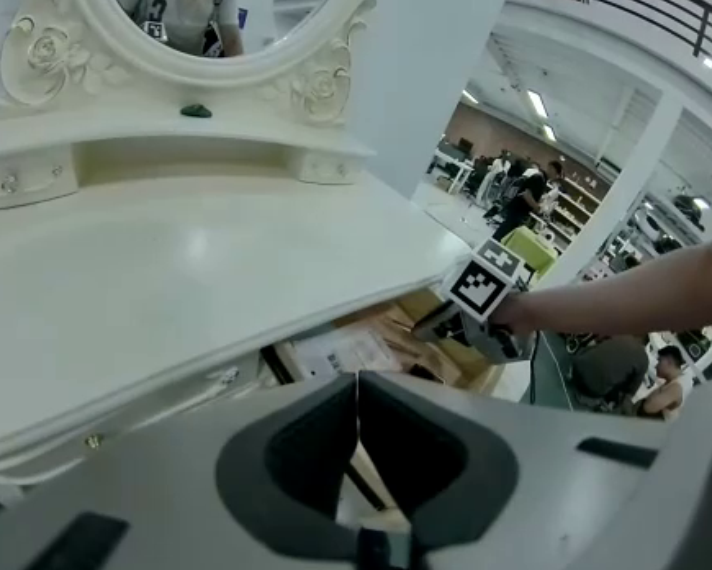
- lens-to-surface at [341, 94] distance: 18.3 inches.
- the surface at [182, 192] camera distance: 12.1 inches.
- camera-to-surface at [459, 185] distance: 178.3 inches.
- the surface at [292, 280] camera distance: 10.8 inches.
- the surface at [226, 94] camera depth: 13.2 inches.
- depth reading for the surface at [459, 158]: 173.0 inches.
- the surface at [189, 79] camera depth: 10.7 inches.
